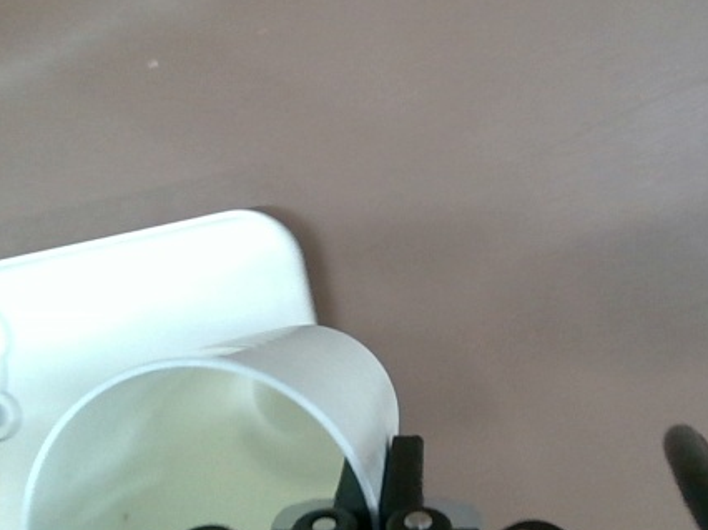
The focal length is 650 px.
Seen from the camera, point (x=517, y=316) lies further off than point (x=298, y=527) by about 21 cm.
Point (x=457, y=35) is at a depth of 32 cm.
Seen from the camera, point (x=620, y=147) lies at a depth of 31 cm.
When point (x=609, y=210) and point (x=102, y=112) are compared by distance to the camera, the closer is point (x=609, y=210).
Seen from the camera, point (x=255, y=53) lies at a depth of 35 cm.
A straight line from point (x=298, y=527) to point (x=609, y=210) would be 25 cm long.
